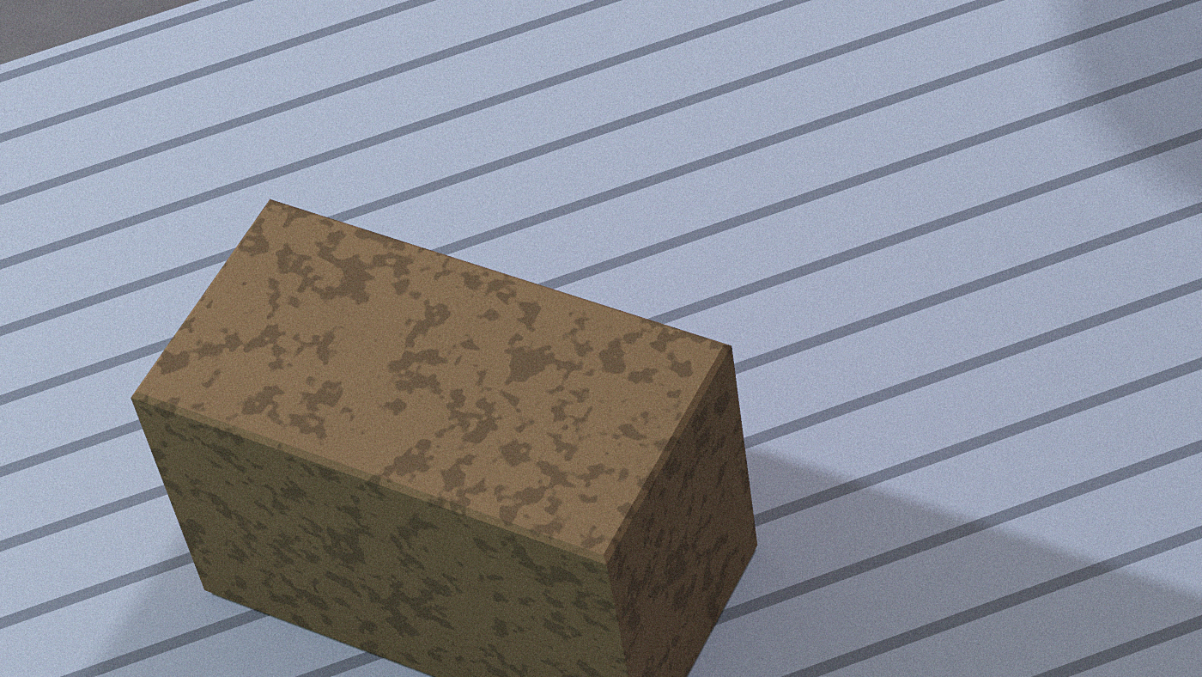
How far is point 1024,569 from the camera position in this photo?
466 millimetres

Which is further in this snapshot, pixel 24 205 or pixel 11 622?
pixel 24 205

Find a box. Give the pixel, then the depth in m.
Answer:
[450, 459], 0.426 m

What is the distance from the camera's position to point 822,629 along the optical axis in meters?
0.463

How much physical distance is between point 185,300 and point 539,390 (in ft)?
0.347

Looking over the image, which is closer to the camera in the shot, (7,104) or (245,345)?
(245,345)

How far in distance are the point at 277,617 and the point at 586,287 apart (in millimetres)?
78

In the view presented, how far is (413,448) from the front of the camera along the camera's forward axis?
1.405 ft

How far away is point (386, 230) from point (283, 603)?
7.9cm

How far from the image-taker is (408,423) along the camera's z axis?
0.431 metres

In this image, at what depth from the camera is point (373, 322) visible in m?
0.443

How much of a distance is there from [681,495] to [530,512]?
25 millimetres

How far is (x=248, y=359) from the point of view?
441 mm

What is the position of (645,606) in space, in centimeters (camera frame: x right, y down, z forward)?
(0.6, 3.8, 43.3)

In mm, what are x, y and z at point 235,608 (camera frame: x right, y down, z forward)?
(-56, 42, 477)

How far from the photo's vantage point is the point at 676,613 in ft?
1.465

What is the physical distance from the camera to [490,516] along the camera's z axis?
42.0cm

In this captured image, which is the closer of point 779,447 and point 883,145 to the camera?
point 779,447
